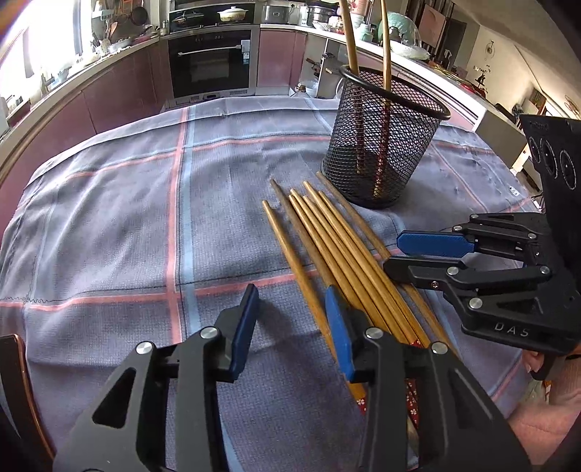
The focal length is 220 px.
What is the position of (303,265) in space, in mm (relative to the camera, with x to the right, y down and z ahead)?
(7, 20, 143)

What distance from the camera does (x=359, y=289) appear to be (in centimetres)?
13.2

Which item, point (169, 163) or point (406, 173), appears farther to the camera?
point (169, 163)

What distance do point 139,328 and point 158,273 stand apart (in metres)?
0.038

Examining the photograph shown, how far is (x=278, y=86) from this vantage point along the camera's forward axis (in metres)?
1.930

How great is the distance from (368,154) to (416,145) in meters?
0.038

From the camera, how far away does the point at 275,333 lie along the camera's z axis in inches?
4.56

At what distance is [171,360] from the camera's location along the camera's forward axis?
0.211ft

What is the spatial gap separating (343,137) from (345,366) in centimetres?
14.9

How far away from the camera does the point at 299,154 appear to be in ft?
0.686

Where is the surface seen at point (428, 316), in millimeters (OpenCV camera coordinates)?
(94, 56, 126)

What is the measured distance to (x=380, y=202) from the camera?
0.584ft

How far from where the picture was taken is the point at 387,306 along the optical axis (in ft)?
0.415

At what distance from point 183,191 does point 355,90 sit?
0.151m

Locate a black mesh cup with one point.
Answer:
[381, 145]

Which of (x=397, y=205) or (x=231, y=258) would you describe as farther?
(x=397, y=205)

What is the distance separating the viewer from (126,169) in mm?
173

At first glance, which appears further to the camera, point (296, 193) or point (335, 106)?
point (335, 106)
